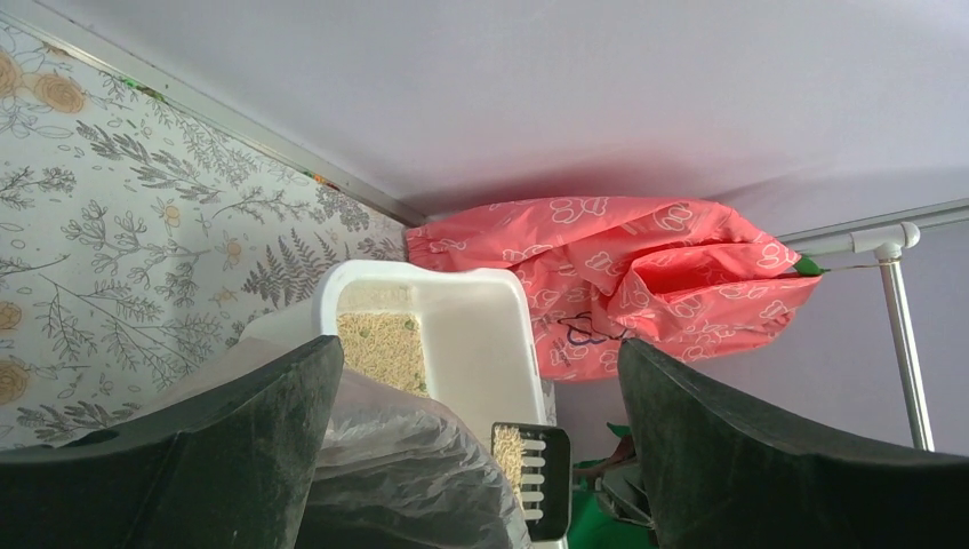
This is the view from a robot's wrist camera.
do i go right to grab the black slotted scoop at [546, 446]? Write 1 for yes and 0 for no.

1

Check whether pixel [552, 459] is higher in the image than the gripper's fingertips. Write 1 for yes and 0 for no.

0

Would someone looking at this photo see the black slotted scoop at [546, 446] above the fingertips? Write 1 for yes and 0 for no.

0

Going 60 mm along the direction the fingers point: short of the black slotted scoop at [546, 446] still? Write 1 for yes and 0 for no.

1

